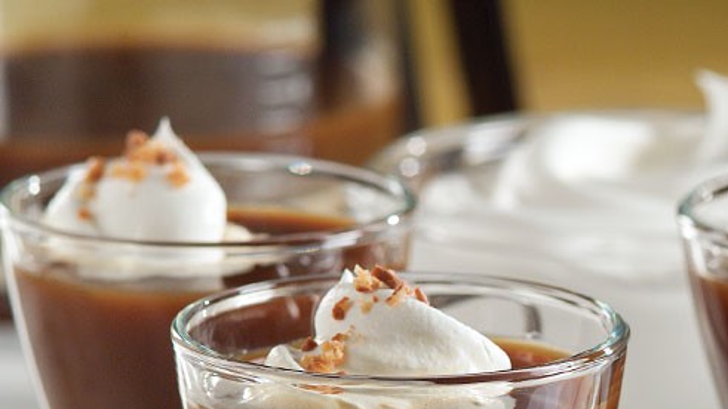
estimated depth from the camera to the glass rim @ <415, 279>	54 centimeters
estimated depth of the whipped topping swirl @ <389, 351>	50 centimeters
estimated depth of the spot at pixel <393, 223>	59 centimeters
